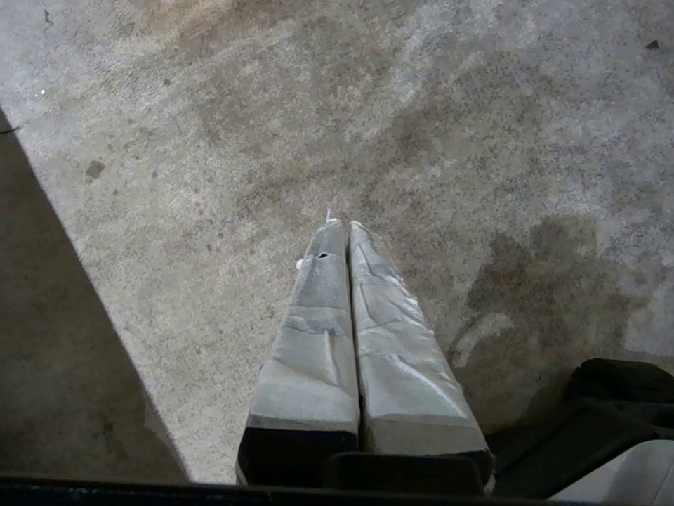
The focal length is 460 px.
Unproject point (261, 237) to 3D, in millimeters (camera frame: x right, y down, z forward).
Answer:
(-93, -19, 547)

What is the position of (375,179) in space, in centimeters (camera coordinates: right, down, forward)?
(4.5, -8.7, 55.0)

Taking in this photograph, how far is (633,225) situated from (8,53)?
78.2cm

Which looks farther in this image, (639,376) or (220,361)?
(220,361)

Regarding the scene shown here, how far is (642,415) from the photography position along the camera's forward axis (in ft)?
1.144

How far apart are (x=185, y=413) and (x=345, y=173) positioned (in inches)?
14.08

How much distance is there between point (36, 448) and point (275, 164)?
47.4 cm

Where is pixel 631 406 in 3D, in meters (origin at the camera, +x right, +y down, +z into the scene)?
(0.227, 0.119, 0.367)

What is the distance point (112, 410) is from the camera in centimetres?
54.8

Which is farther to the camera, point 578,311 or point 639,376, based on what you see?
point 578,311

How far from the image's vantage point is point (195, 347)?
549 mm

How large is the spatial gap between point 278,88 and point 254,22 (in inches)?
3.23

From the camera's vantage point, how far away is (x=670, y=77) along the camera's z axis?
55.9 cm

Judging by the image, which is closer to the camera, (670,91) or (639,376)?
(639,376)

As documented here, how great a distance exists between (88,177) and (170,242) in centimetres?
12.9

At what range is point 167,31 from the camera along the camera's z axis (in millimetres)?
530

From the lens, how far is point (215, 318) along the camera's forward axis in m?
0.548

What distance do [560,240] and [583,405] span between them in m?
0.240

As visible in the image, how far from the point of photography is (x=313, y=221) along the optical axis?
0.548m

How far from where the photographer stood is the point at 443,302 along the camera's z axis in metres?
0.561

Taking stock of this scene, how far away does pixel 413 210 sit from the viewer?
553mm
